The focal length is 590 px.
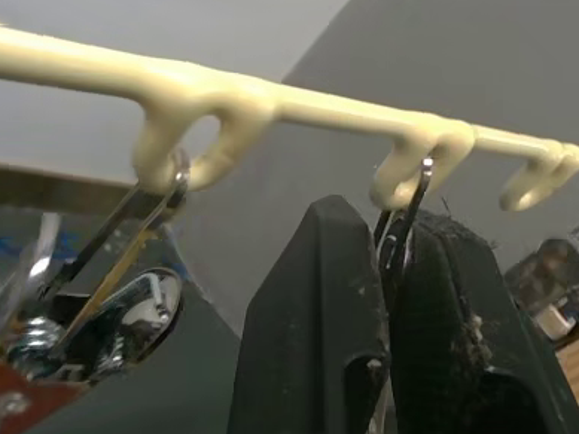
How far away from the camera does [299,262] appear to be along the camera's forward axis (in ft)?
0.26

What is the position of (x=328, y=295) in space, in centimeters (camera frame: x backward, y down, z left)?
(-7.0, 0.9, -0.5)

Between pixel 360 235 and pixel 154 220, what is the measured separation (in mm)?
35

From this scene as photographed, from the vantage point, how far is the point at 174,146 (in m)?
0.08

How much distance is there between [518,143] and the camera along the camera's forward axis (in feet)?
0.34

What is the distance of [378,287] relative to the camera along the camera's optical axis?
0.238ft

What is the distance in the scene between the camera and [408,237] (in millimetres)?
87

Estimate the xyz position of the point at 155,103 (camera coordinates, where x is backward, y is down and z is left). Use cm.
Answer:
(-7.3, -1.4, 1.6)

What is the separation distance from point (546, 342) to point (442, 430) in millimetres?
17

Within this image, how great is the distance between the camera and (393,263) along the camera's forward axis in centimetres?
8.6

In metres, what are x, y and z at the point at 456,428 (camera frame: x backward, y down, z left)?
(-0.065, 0.024, -0.019)

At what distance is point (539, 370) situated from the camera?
0.211 ft

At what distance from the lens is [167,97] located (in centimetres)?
7.2

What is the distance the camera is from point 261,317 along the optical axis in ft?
0.25

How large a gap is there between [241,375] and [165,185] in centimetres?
3.1
